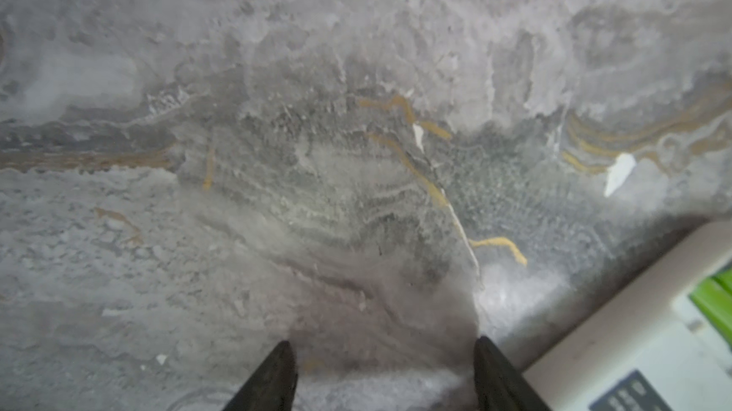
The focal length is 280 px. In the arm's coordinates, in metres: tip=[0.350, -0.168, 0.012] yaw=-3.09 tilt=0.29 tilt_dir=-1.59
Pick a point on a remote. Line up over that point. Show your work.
Remote: pixel (645, 349)
Going straight down, the gripper lands at: (380, 350)
Gap right in the picture ≈ 0.075 m
Gap up in the picture ≈ 0.012 m
Picture right, in the arm's axes = (cos(yaw), sin(yaw)) = (cos(-3.09), sin(-3.09)) = (-0.999, -0.052)
Picture up, in the arm's axes = (-sin(yaw), cos(yaw)) = (0.052, -0.999)
Move = gap right × picture right + gap up × picture up = 0.075 × (-0.999, -0.052) + 0.012 × (0.052, -0.999) = (-0.074, -0.016) m
New position = tip + move = (0.350, -0.168) + (-0.074, -0.016) = (0.276, -0.184) m
Length of the move = √((-0.074)² + (-0.016)²) = 0.076 m
Lined up before moving (within 0.02 m)? 0.076 ≥ 0.02, so no
